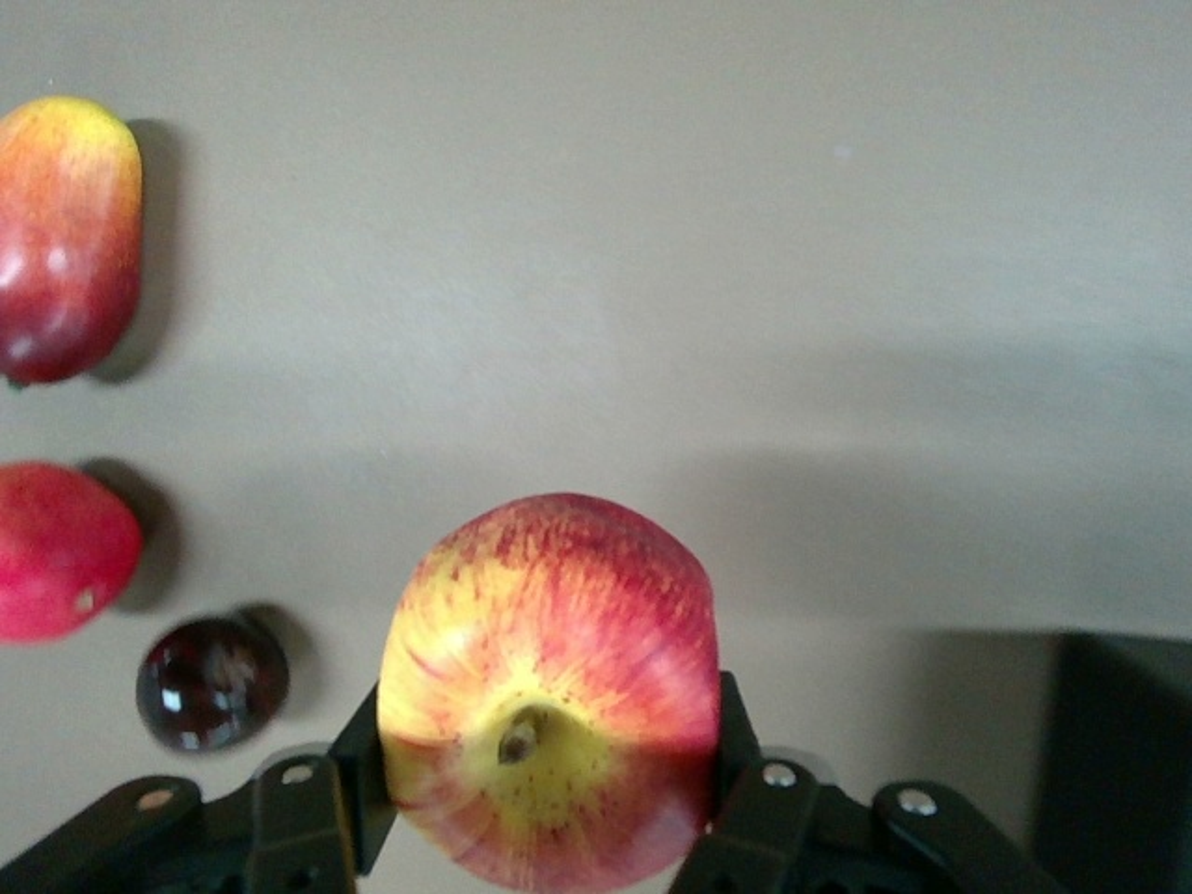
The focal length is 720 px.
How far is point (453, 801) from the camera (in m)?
0.120
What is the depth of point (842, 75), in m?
0.282
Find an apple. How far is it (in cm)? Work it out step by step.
Position in the image: (548, 690)
Edge pixels: (379, 693), (717, 693)
Span in the image = 717 - 379 = 338 px
Real span ≈ 5.9 cm
Depth = focal length · real span / span in the image = 720 · 5.9 / 338 = 12.6 cm
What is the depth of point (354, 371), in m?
0.324
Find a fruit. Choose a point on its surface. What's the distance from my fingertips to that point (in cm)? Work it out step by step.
Where the fingertips would meet: at (556, 727), depth ≈ 16.4 cm
Fruit: at (67, 153), depth ≈ 28.4 cm
Ahead = object depth - fingertip depth = 28.4 - 16.4 = 12.0 cm
Right of the fingertips ≈ -20.2 cm
Down from the fingertips ≈ -18.2 cm
Straight-line distance = √(ahead² + right² + down²) = √(12.0² + (-20.2)² + (-18.2)²) = 29.7 cm
